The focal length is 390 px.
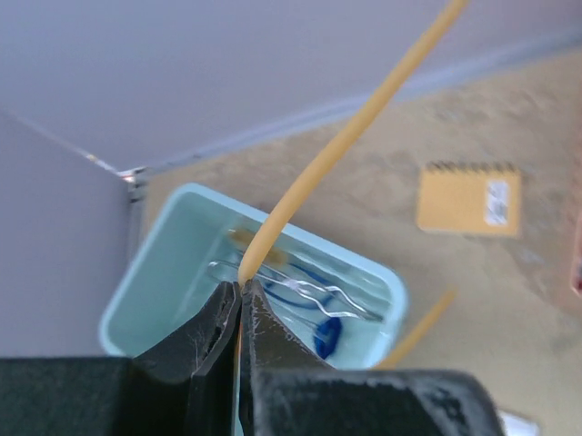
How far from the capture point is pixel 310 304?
1.623 feet

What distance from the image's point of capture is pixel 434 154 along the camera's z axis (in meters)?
0.506

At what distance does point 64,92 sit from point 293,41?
1.022 ft

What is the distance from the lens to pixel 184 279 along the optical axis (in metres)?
0.506

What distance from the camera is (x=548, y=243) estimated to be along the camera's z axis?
42.9cm

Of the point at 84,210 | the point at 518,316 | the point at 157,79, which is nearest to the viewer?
the point at 518,316

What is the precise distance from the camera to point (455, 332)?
0.432m

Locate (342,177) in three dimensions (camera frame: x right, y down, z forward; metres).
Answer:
(0.069, -0.055, 0.544)

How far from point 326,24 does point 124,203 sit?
47.5 cm

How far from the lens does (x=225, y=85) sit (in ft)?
1.707

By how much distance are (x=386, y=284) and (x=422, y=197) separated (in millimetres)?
191

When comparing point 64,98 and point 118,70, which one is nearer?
point 118,70

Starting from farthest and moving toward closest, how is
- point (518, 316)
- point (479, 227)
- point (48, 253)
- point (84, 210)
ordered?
point (84, 210), point (48, 253), point (479, 227), point (518, 316)

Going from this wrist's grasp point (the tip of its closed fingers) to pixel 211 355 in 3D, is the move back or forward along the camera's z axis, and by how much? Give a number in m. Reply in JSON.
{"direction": "back", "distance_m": 0.072}

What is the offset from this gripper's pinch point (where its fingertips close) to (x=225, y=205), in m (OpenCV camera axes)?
(-0.053, -0.040, 0.272)

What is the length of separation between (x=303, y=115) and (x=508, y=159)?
0.277 meters

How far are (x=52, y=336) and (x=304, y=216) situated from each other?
38.7 centimetres

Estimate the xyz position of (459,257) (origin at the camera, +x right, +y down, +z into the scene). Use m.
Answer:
(0.190, 0.045, 0.456)

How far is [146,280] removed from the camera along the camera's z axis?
1.493 ft

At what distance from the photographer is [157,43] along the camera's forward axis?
1.449 feet

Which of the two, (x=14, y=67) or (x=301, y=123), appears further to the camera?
(x=301, y=123)

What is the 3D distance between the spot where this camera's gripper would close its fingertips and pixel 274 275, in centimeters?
36.8

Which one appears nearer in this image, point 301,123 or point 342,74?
point 342,74

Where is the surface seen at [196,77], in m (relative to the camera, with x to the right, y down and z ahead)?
(-0.123, -0.182, 0.500)

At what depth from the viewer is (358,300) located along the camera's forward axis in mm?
472

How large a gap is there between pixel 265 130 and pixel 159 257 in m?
0.268

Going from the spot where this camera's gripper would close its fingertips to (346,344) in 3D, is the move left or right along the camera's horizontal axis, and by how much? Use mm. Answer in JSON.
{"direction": "right", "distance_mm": 83}
